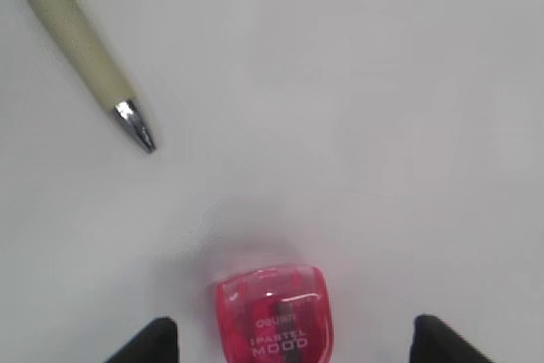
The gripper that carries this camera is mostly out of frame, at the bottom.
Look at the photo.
(1) my fingertips and the beige pen @ (63, 17): how far apart in inches?
Solution: My estimate: 4.4 inches.
